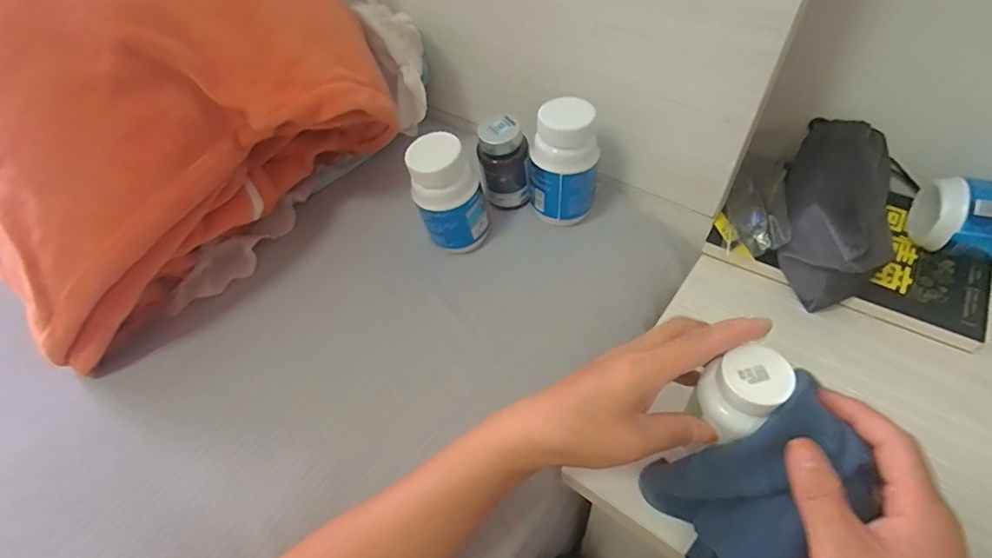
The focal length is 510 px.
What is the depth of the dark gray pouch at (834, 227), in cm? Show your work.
Opposite edges: (821, 118), (828, 308)
Actual size ~ 16.2 cm
Size in pixels = sqrt((828 - 821)**2 + (308 - 118)**2) = 190 px
Depth = focal length * actual size / size in pixels = 510 * 16.2 / 190 = 43.5 cm
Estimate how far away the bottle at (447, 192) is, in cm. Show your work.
Opposite edges: (428, 133), (468, 252)
Actual size ~ 11.3 cm
Size in pixels = sqrt((468 - 428)**2 + (252 - 133)**2) = 126 px
Depth = focal length * actual size / size in pixels = 510 * 11.3 / 126 = 45.7 cm
